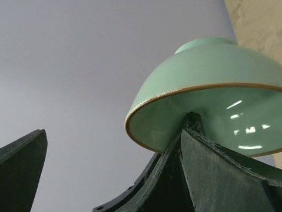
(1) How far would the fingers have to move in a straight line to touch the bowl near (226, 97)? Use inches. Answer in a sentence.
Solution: It measures 4.3 inches.
